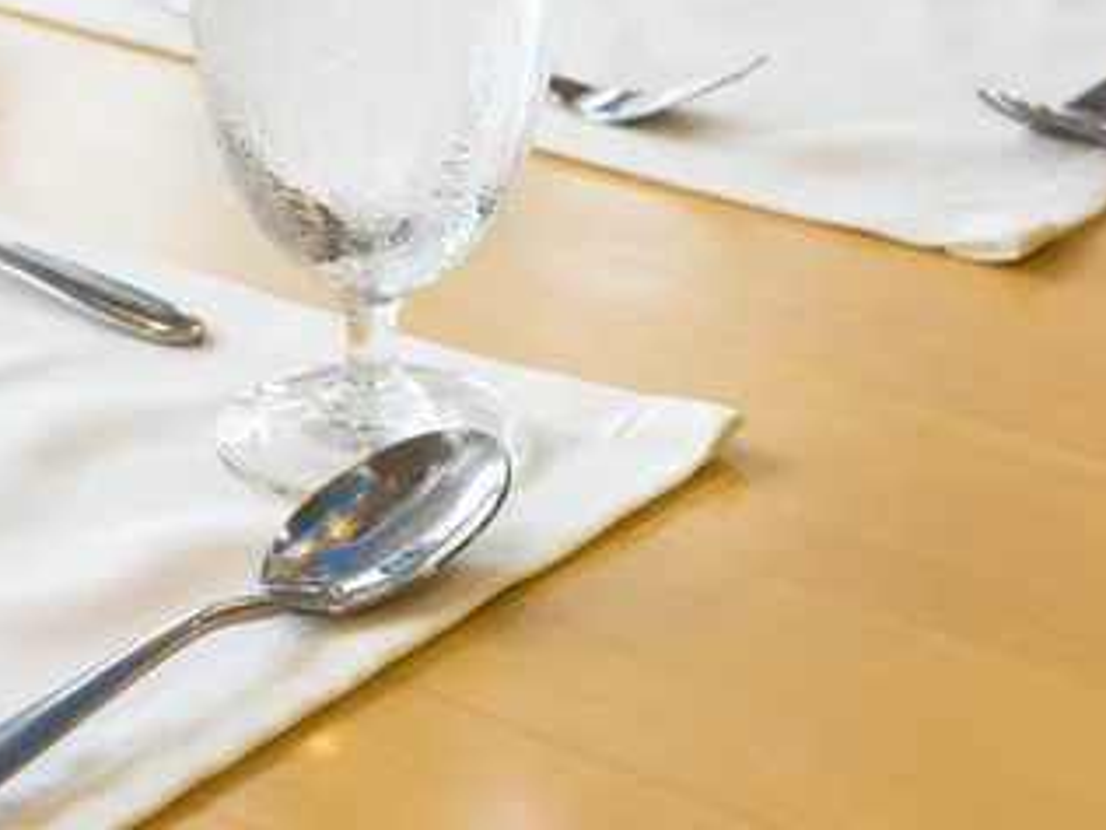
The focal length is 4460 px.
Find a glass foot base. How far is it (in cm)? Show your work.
Location: (327, 432)
Opposite edges: (218, 439), (516, 407)
Apparent size = sqrt((516 - 218)**2 + (439 - 407)**2) = 300 px
True size ~ 6.6 cm
Depth = focal length * true size / apparent size = 4460 * 6.6 / 300 = 98.1 cm
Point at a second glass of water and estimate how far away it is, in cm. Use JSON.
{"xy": [372, 89], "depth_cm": 94.4}
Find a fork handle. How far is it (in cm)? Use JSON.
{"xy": [40, 274], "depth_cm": 105.4}
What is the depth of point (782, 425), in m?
1.006
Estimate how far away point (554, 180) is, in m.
1.131
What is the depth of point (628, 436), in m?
0.991
